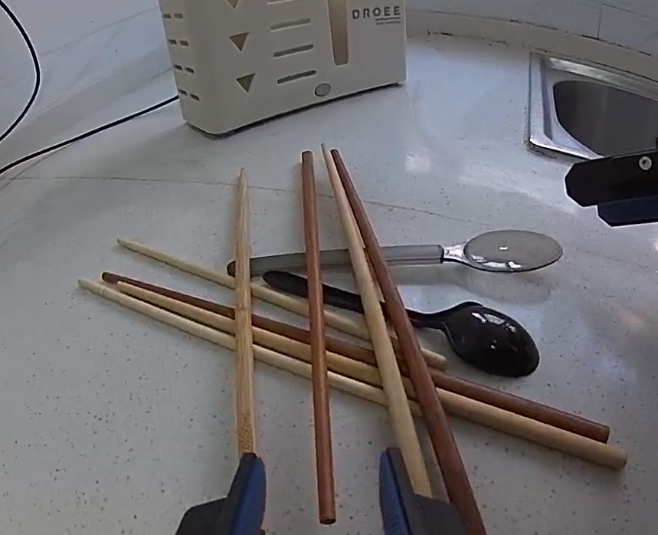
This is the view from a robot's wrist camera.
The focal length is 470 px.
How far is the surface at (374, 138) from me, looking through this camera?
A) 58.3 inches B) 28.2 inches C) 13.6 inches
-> C
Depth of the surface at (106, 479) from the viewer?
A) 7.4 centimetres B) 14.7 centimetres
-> B
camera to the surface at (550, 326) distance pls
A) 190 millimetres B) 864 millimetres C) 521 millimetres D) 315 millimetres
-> A
